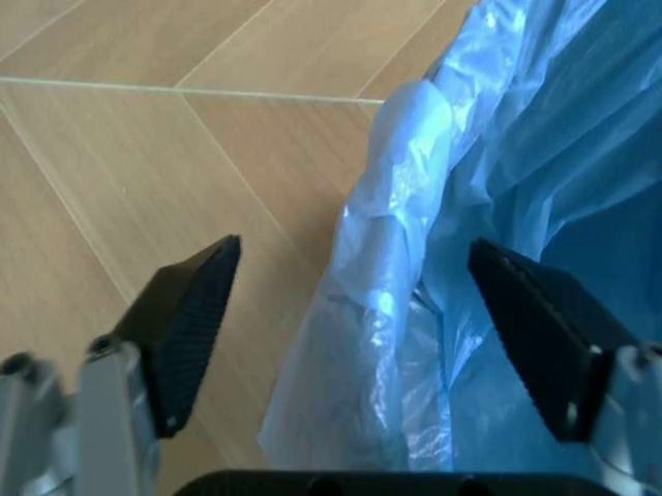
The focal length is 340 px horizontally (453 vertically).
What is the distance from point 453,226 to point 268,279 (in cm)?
17.2

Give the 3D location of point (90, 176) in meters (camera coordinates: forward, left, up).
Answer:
(0.331, 0.239, 0.055)

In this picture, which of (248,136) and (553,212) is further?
(248,136)

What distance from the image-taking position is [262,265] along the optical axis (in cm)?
32.4

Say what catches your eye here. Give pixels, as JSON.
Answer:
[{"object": "light-blue liner bag", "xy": [413, 310]}]

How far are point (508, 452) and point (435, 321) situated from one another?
0.304 feet

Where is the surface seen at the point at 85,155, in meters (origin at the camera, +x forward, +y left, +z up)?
(0.335, 0.248, 0.071)

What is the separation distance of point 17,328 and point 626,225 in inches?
18.26

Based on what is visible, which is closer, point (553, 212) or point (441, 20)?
point (553, 212)

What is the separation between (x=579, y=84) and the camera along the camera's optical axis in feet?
0.559

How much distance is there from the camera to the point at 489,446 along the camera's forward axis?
0.859ft

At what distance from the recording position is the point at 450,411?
279 millimetres

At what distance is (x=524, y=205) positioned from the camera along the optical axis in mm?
213

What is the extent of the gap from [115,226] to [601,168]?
38.6 cm

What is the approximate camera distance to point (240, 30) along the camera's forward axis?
0.384 meters

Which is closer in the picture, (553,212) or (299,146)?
(553,212)

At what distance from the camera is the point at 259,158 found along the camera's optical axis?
1.146 ft

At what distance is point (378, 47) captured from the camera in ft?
1.298
